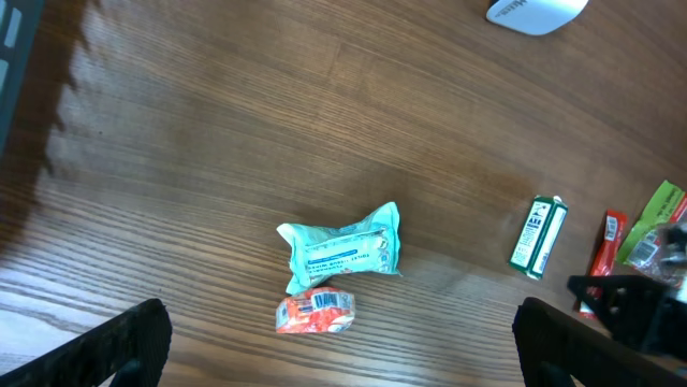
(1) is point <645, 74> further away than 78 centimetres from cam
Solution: Nope.
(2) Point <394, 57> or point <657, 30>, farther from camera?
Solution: Looks like point <657, 30>.
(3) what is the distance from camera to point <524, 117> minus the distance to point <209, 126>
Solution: Point <524, 117> sits 9.8 centimetres further back.
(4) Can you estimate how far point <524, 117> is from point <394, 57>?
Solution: They're about 18.4 centimetres apart.
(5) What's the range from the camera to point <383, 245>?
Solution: 34.5 centimetres from the camera.
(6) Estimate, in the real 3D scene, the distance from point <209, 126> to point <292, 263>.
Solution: approx 15.2 centimetres
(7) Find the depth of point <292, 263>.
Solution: The depth is 33.6 centimetres.
